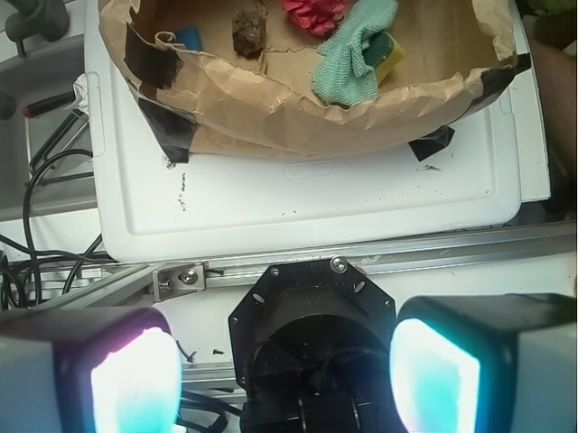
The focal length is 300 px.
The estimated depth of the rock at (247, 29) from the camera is 251mm.
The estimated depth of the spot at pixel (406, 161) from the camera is 290mm.
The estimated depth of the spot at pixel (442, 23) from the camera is 265mm.
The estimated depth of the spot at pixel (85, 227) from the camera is 338mm.
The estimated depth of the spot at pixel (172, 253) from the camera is 301mm.
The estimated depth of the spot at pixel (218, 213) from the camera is 298mm.
